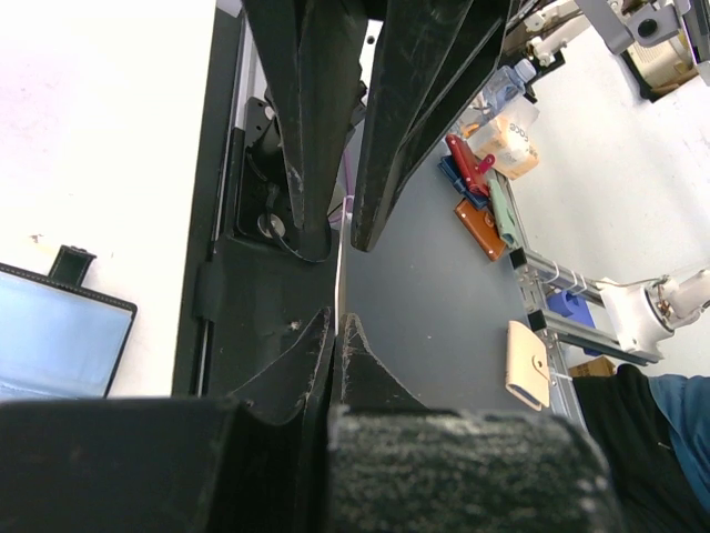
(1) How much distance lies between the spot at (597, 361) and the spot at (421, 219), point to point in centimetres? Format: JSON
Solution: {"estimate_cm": 109.2}
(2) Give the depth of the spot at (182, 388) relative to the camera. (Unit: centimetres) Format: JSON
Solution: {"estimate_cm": 33.0}
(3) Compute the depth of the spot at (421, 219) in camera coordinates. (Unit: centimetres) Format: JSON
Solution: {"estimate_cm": 63.4}
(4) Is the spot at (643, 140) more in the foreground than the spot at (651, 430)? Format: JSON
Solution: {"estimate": false}
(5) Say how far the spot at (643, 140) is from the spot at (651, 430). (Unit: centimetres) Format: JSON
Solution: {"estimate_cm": 181.2}
